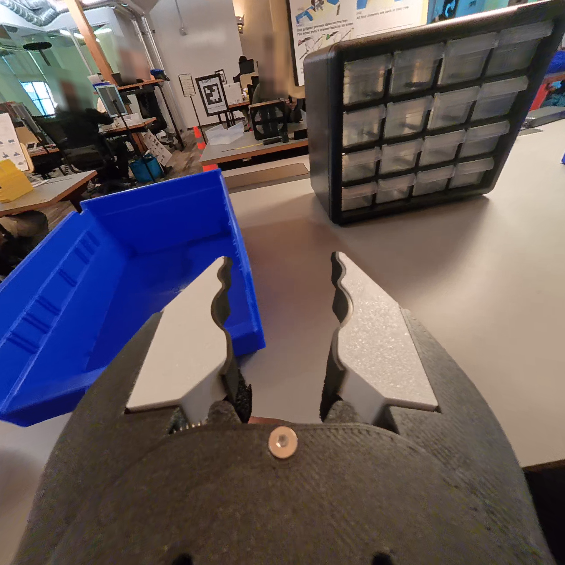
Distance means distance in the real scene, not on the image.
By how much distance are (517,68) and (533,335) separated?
0.323 meters

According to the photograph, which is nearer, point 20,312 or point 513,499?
point 513,499

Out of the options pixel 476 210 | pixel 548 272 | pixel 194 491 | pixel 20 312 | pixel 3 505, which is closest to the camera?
pixel 194 491

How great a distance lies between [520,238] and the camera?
0.305 m

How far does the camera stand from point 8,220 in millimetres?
1679

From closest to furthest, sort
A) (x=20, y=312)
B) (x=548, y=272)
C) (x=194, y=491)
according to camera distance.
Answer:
1. (x=194, y=491)
2. (x=20, y=312)
3. (x=548, y=272)

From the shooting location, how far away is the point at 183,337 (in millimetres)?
80

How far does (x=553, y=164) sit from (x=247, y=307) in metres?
0.619

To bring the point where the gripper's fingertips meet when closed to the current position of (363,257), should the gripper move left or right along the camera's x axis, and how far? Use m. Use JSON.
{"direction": "right", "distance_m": 0.110}

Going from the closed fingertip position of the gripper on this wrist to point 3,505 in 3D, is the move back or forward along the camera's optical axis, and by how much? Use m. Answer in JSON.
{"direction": "forward", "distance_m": 0.023}

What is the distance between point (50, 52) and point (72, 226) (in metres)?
7.450

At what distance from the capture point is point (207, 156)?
5.746 feet

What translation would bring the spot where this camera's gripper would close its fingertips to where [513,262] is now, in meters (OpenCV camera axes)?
(0.269, -0.007, 0.124)

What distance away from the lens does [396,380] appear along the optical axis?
0.067 m

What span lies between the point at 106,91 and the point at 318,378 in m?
4.249

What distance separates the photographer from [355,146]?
319 millimetres

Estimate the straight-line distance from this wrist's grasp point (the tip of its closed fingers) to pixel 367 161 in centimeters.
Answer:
26.0

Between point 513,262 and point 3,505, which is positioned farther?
point 513,262

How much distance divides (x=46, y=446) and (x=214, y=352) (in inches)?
9.81

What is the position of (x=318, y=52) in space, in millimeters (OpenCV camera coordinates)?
(45, -290, 299)

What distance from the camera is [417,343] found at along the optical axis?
0.078 m

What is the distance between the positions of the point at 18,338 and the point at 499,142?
0.613m

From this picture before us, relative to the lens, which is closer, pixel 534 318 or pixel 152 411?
pixel 152 411

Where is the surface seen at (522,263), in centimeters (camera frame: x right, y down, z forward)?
(27.7, -2.2, 27.3)

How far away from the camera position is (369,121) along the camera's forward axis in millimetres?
302

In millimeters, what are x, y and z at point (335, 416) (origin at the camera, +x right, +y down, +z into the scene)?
(13, 33, 58)

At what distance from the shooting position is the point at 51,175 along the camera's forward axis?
375.1cm
